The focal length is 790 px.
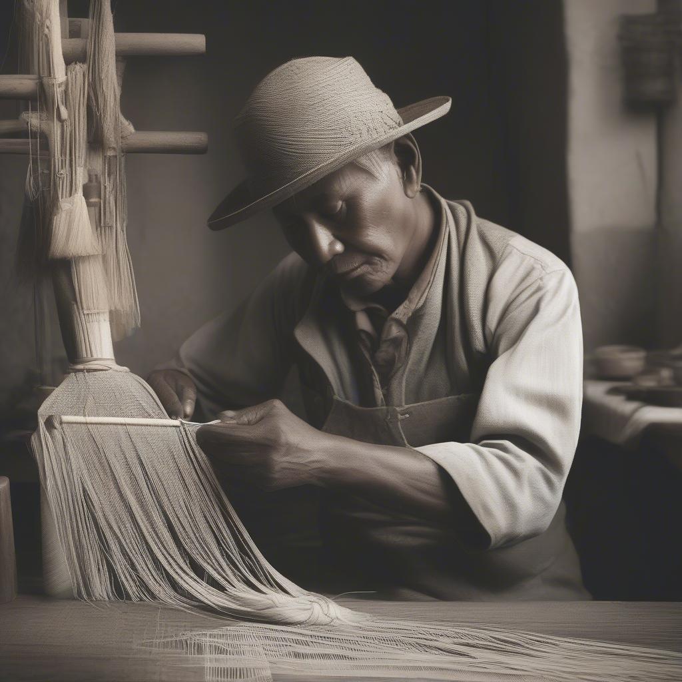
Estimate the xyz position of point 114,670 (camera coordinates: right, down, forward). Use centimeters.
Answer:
(-28, 41, 98)

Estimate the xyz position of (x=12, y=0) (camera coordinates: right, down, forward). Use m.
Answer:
(-0.56, -0.58, 1.34)

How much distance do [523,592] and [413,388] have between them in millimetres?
375

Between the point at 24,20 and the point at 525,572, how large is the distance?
115cm

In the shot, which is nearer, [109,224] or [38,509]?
[109,224]

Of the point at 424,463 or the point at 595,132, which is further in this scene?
the point at 595,132

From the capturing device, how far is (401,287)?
4.23 ft

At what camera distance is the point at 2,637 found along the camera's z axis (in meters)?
1.05

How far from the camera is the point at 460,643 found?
3.40 ft

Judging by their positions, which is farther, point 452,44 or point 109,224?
point 452,44

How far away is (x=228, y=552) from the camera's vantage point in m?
1.13

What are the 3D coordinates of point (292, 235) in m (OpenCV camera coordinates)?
(-0.07, -0.16, 1.18)

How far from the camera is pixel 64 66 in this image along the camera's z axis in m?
1.13

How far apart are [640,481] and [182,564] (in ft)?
2.71

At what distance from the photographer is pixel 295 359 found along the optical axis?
142 cm

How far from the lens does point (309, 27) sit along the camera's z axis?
138 centimetres

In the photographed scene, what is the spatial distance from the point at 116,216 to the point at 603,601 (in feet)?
3.08

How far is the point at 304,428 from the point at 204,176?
0.61 metres

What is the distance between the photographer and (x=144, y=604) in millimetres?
1141

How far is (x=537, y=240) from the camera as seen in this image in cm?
143

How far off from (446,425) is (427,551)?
8.4 inches
